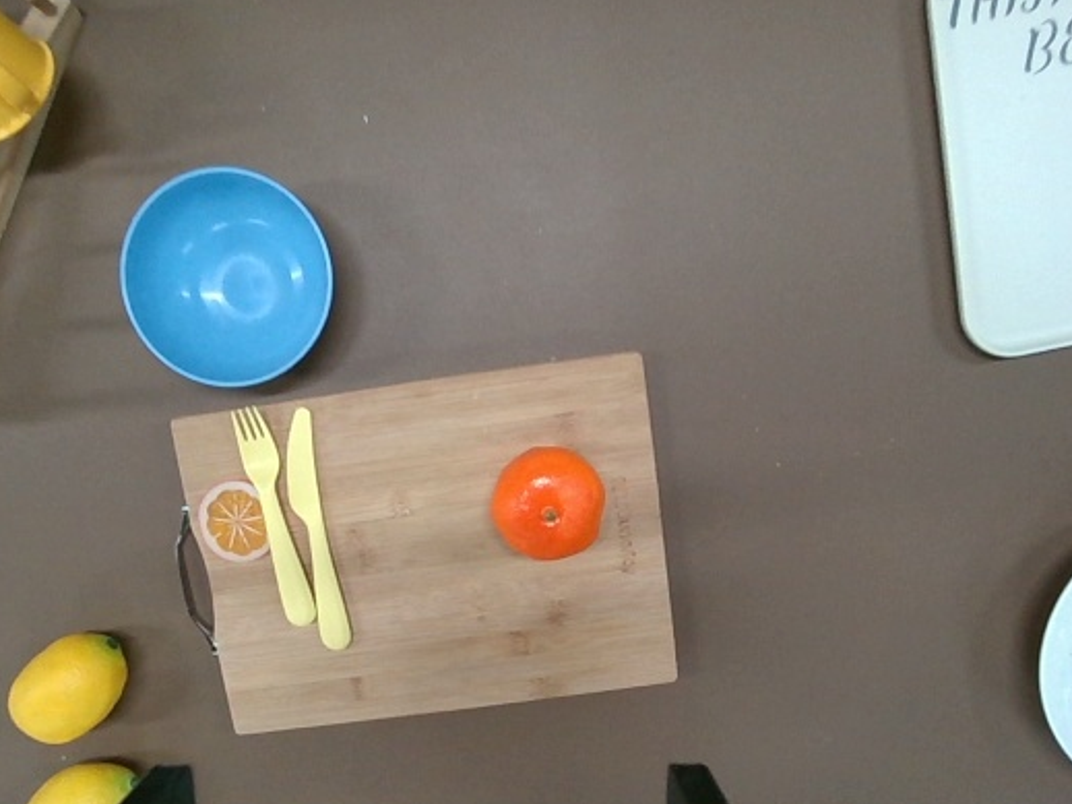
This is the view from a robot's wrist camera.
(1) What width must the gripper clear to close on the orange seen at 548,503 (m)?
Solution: 0.07 metres
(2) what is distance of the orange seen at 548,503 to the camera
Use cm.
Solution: 50 centimetres
